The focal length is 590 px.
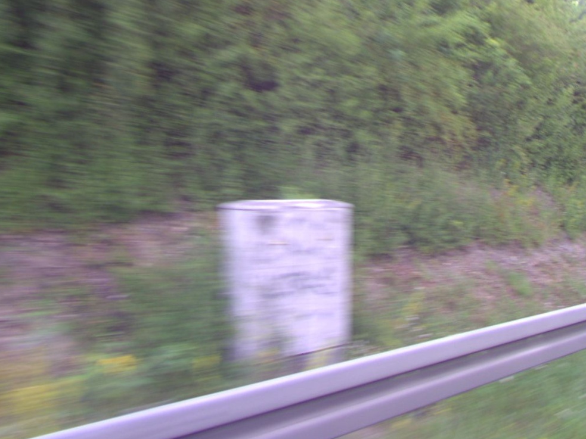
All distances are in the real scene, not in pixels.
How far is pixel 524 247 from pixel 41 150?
24.5 feet

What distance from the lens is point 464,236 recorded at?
28.5 feet

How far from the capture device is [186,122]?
706 centimetres

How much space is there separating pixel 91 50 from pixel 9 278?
2613 millimetres

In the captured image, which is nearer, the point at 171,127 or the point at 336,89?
the point at 171,127

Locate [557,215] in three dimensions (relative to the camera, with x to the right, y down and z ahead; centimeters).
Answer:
(489, -7, 1100)

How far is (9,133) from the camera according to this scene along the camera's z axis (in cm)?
611

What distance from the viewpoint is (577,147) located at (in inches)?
565

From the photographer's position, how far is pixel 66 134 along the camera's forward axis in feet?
20.7

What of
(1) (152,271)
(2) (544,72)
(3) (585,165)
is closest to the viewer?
(1) (152,271)

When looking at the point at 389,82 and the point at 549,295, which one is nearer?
the point at 549,295

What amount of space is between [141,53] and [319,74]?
339 centimetres

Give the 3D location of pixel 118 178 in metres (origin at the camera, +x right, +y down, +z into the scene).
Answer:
(-1.87, -0.42, 6.31)

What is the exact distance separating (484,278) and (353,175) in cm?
233

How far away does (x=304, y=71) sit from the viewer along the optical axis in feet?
27.4

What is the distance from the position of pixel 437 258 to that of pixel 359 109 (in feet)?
8.28

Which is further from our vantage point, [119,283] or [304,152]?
[304,152]

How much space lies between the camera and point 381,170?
8.70 metres

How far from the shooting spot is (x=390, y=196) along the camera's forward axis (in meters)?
8.35

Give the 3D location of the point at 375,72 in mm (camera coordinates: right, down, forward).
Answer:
(1355, -2339, 9715)

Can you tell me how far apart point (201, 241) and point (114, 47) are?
6.01ft

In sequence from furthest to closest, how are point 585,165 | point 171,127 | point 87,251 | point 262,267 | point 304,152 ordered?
point 585,165, point 304,152, point 171,127, point 87,251, point 262,267

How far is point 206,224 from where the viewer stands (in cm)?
497
